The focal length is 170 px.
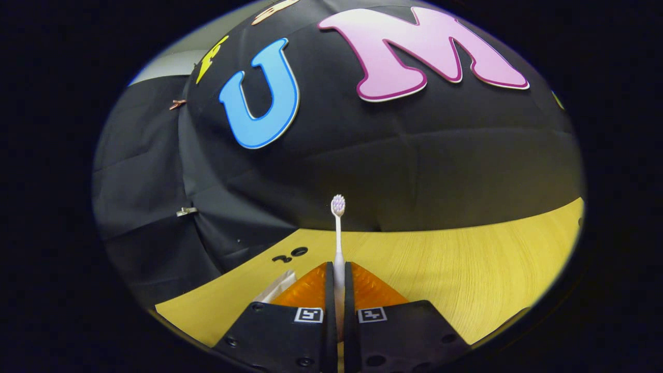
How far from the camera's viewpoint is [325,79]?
25.6cm

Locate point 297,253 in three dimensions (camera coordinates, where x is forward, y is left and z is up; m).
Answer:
(0.413, 0.095, -0.191)

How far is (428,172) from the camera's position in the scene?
0.264 m

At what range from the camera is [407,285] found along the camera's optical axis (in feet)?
0.670

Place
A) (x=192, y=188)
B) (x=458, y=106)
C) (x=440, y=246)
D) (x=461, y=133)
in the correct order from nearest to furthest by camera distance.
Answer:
(x=458, y=106)
(x=461, y=133)
(x=440, y=246)
(x=192, y=188)

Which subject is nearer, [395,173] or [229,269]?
[395,173]

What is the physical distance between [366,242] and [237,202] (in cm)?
50.9

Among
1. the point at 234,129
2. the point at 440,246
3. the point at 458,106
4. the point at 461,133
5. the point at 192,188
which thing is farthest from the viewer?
the point at 192,188

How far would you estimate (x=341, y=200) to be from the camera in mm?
179

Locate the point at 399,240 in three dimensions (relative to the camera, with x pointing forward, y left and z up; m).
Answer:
(0.348, -0.153, -0.129)

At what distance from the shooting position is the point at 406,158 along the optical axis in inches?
10.70

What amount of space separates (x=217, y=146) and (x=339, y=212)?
58.3 cm

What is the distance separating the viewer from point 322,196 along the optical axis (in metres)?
0.411

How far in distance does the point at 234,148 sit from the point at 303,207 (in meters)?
0.314

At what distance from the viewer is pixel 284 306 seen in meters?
0.063

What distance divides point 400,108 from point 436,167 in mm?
133

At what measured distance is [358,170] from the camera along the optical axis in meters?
0.329

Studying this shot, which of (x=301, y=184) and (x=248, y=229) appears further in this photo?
(x=248, y=229)

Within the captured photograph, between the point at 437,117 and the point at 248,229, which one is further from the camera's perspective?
the point at 248,229

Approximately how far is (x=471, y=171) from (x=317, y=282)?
30.7 cm

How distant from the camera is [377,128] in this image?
0.267m

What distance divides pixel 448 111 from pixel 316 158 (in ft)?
0.943

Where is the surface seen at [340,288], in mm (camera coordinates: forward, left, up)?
(105, -5, -83)
